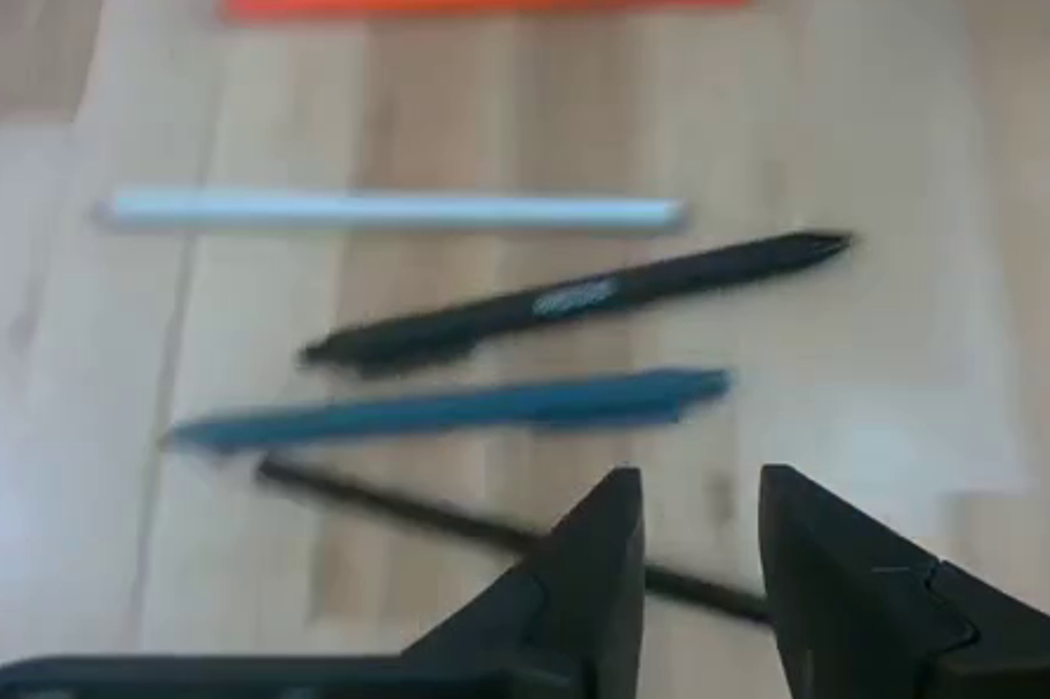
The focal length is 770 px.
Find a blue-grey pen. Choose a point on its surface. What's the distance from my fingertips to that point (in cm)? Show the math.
Where the fingertips would meet: at (702, 492), depth ~ 10.9 cm
Blue-grey pen: at (650, 396), depth ~ 19.0 cm
Ahead = object depth - fingertip depth = 19.0 - 10.9 = 8.1 cm
Right of the fingertips ~ -0.5 cm
Down from the fingertips ~ -1.0 cm
Total distance = sqrt(ahead**2 + right**2 + down**2) = sqrt(8.1**2 + (-0.5)**2 + (-1.0)**2) = 8.2 cm
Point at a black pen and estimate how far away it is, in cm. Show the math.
Position in the image: (424, 337)
Edges: (308, 363), (848, 245)
Span in pixels = sqrt((848 - 308)**2 + (363 - 245)**2) = 553 px
Real span ~ 14.6 cm
Distance from the camera = focal length * real span / span in pixels = 770 * 14.6 / 553 = 20.3 cm
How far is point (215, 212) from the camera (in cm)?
21.5
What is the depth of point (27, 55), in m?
0.239
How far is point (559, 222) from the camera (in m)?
0.208
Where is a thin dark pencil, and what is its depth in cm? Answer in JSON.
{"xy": [340, 490], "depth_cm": 19.4}
